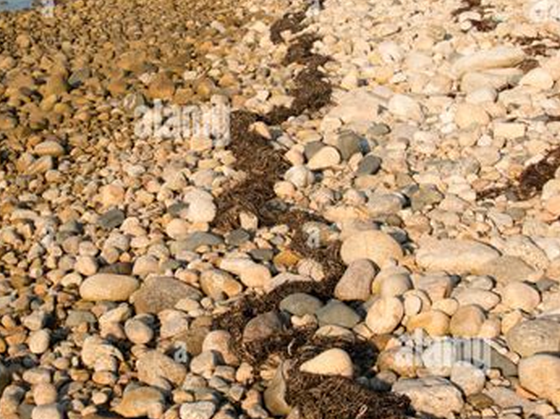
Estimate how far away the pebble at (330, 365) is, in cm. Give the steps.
Edges: (299, 367), (354, 370)
True size ≈ 32.9 cm
Apparent size = sqrt((354 - 299)^2 + (370 - 367)^2) = 55 px
Focal length ≈ 830 px
Distance = focal length * true size / apparent size = 830 * 32.9 / 55 = 496.5 cm
